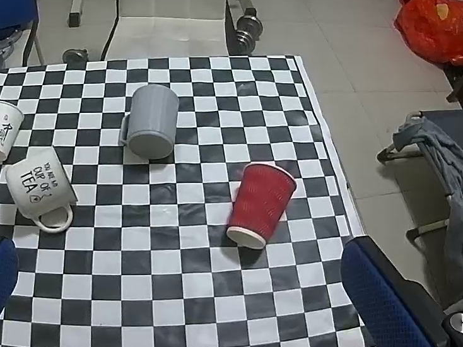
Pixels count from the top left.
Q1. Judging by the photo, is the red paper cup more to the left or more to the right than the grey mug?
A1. right

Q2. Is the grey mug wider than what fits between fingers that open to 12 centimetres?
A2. no

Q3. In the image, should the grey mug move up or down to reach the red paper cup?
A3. down

